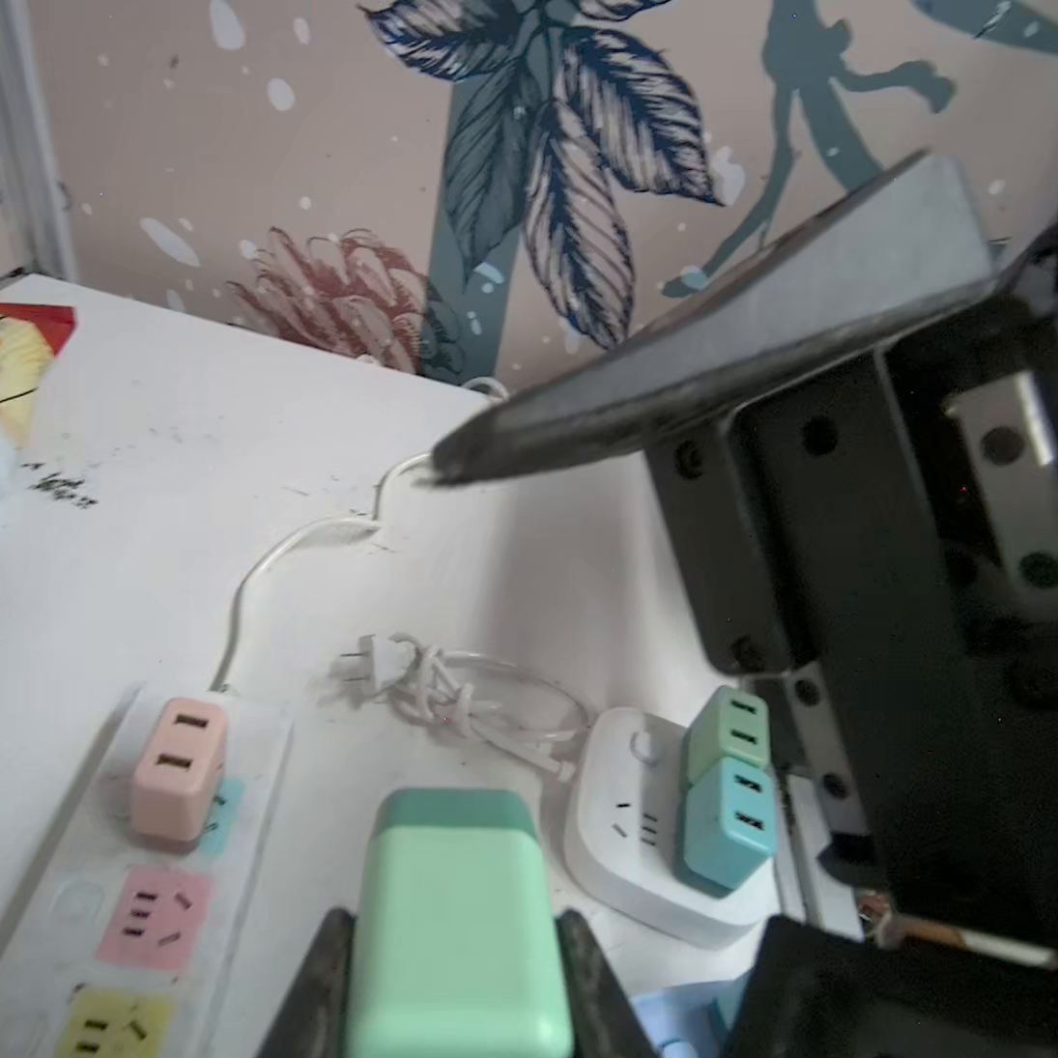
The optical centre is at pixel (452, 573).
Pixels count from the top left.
Q: Give the white power strip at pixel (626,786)'s coordinates in the camera frame, in inches, with axes x right, y down, z forward.
A: (3.5, 4.2, 13.2)
Q: Tell me the x, y and z of the pink adapter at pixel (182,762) as seen from the camera, in inches, with x right, y down, z forward.
A: (-4.2, 2.9, 10.0)
